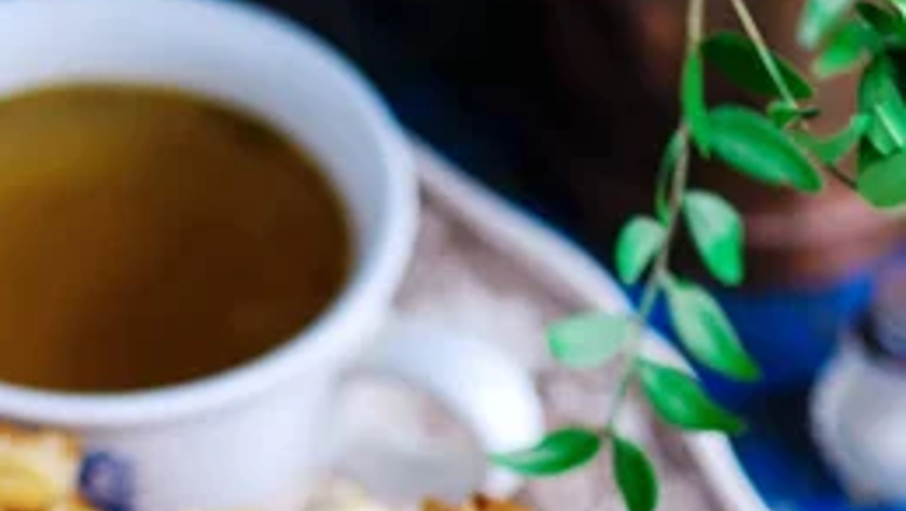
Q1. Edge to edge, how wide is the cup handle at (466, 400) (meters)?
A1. About 0.027 m

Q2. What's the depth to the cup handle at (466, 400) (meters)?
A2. About 0.566 m

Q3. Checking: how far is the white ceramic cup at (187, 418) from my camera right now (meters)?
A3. About 0.558 m

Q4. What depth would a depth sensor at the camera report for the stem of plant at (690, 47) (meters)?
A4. About 0.513 m

